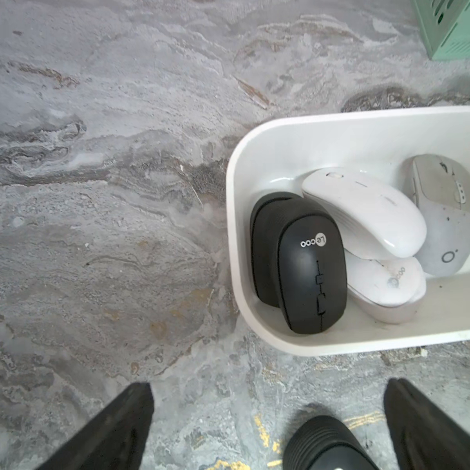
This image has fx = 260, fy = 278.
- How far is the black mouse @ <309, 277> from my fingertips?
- ~97 mm
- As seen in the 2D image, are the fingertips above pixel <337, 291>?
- no
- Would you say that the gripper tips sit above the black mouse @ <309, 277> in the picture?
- no
